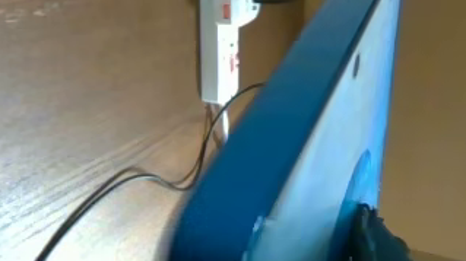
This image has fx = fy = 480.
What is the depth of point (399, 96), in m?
0.935
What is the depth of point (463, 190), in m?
0.932
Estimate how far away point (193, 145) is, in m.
0.588
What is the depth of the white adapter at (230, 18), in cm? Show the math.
Actual span ≈ 6.7 cm
Endpoints: (199, 18), (254, 18)
Apparent span = 254 − 199 = 55 px
Depth = focal length × actual span ÷ apparent span = 480 × 6.7 ÷ 55 = 58.5 cm
